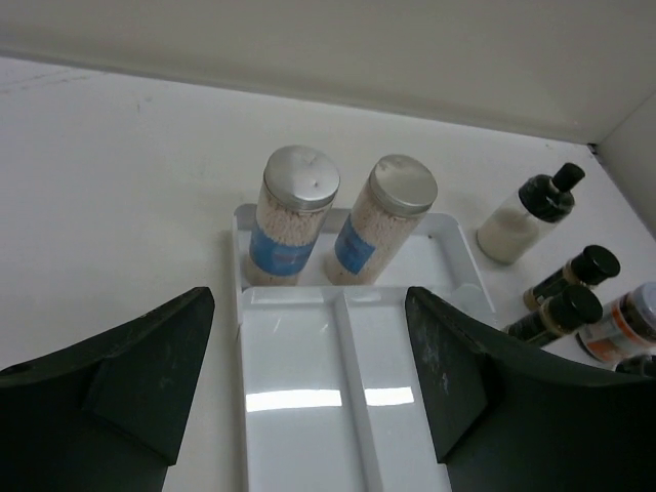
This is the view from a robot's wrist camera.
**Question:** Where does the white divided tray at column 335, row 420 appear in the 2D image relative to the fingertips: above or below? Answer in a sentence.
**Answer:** The white divided tray at column 335, row 420 appears below the fingertips in the 2D image.

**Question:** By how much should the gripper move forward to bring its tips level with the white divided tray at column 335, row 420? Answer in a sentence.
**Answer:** Along the gripper's pointing direction, the white divided tray at column 335, row 420 lies ahead of the fingertips by 2.7cm.

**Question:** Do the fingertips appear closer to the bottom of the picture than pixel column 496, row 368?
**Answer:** No.

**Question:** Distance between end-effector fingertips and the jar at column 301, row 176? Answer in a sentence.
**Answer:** Right now, the jar at column 301, row 176 is 16.8cm from the gripper tips.

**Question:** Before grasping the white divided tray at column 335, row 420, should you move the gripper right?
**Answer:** Yes

